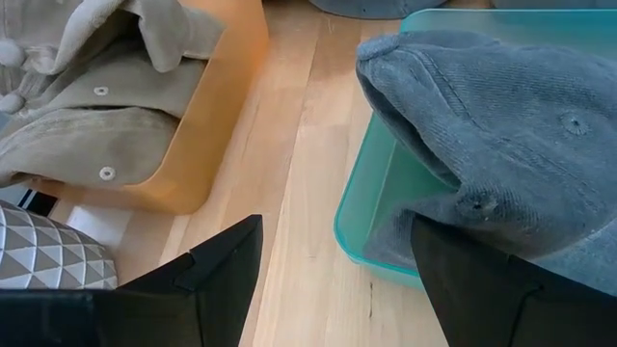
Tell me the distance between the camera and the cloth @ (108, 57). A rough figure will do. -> Roughly 224 millimetres
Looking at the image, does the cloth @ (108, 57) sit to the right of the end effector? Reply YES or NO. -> NO
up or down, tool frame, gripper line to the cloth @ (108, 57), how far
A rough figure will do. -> Up 60 millimetres
